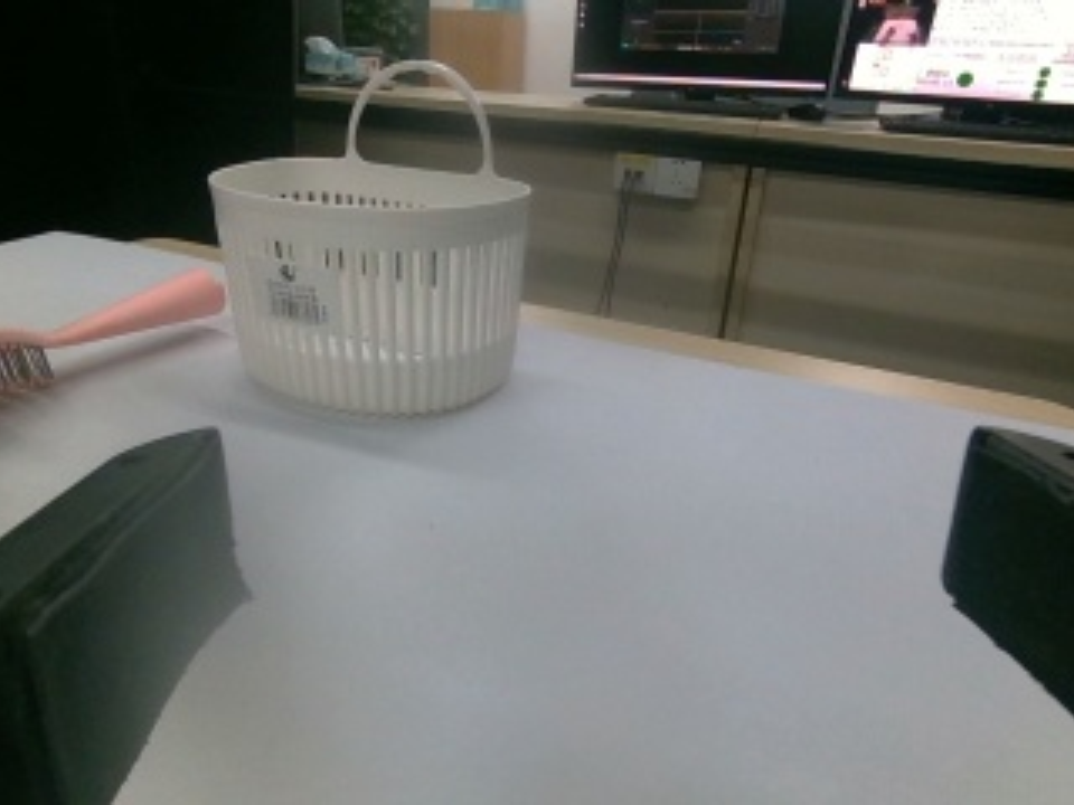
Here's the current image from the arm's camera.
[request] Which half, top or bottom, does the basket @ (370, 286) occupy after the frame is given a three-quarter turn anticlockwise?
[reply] Top.
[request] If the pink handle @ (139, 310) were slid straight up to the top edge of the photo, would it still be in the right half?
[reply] No.
